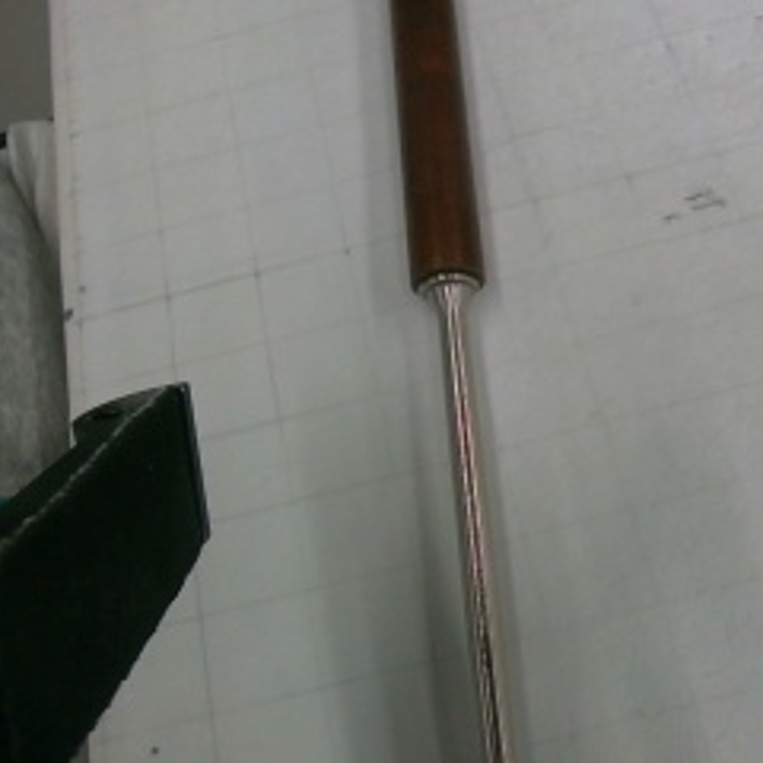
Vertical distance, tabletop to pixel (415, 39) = 1.6 cm
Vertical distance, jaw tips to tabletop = 4.0 cm
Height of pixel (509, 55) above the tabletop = 0.0 cm
